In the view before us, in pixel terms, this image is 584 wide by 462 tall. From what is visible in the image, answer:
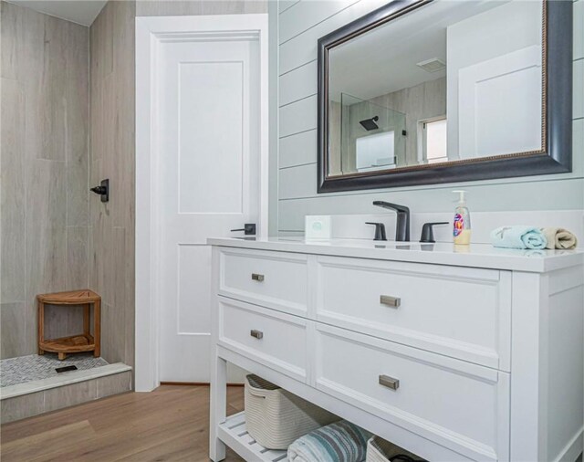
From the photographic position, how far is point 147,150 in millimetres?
2391

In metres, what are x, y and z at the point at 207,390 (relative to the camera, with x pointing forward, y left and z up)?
(2.39, 0.50, -0.94)

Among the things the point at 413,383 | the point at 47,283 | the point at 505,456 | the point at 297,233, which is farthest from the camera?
the point at 47,283

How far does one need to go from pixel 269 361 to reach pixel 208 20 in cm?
196

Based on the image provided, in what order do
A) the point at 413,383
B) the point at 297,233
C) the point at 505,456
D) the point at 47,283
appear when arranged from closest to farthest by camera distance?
the point at 505,456, the point at 413,383, the point at 297,233, the point at 47,283

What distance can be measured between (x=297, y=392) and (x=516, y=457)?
0.65 m

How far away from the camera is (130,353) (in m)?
2.42

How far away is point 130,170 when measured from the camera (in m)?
2.44

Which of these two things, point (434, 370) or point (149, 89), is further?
point (149, 89)

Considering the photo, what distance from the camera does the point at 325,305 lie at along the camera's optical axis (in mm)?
1179

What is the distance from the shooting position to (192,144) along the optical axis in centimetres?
246

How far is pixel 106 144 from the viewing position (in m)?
2.75

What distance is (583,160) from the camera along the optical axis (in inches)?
43.8

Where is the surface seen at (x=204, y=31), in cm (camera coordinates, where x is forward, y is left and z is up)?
(235, 51, 116)

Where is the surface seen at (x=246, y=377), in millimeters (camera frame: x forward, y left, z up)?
(1693, 190, -615)

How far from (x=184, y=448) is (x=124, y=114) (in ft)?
6.29

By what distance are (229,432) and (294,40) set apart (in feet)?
6.21

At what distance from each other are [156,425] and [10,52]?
102 inches

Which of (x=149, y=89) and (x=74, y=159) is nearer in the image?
(x=149, y=89)

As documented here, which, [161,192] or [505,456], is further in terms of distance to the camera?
[161,192]

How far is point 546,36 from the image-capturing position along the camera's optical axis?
118cm

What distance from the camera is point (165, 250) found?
2475mm

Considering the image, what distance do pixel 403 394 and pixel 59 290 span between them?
9.08 feet
